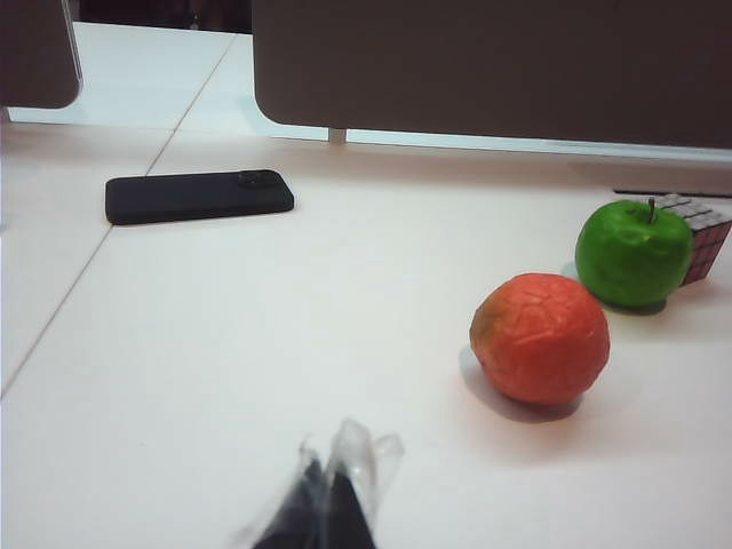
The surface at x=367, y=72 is 9.0 centimetres above the table.
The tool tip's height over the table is 13.9 centimetres.
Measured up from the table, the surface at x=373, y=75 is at 8.7 centimetres.
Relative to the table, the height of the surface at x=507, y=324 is 5.6 centimetres.
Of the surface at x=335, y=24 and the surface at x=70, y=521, the surface at x=335, y=24 is higher.
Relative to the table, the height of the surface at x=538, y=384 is 3.3 centimetres.
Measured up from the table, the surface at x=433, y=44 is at 12.7 centimetres.
